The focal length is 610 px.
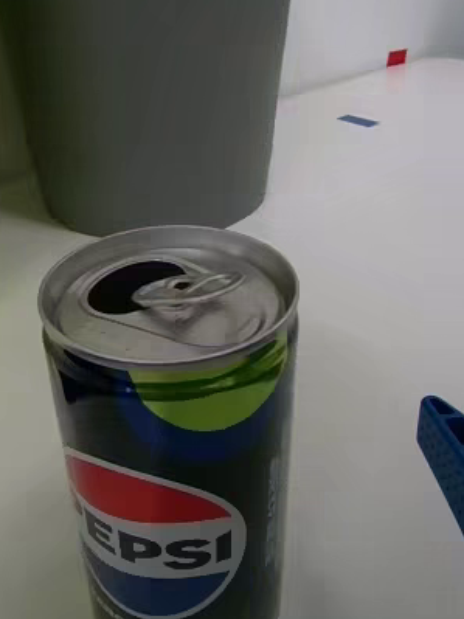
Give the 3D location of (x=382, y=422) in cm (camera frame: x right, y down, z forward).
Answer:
(5.7, 4.2, 23.9)

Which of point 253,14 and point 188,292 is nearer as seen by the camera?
point 188,292

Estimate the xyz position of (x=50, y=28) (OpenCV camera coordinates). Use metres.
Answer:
(-0.094, -0.145, 0.298)

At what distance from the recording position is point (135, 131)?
32.6 centimetres

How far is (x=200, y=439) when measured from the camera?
0.11 metres

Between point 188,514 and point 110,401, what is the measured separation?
31 mm

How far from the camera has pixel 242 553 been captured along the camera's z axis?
0.14 metres

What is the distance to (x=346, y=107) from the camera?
60.7 centimetres

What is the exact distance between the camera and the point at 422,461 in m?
0.22

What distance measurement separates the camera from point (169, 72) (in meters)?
0.31

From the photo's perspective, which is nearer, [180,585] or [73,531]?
[180,585]

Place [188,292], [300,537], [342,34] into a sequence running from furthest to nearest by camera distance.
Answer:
[342,34] > [300,537] > [188,292]

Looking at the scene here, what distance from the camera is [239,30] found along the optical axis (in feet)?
1.03

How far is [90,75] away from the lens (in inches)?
12.10

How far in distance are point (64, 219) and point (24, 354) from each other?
5.16 inches

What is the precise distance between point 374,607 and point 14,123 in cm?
38.7

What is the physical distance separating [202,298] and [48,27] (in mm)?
245

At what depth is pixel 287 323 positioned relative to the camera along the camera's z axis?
0.12 metres

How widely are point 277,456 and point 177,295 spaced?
0.131 feet

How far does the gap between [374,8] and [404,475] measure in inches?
24.79

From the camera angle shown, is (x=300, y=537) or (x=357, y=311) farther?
(x=357, y=311)

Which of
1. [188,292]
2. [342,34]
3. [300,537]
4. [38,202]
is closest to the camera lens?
[188,292]

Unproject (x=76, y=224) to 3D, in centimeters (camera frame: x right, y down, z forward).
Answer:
(-9.7, -5.3, 37.4)
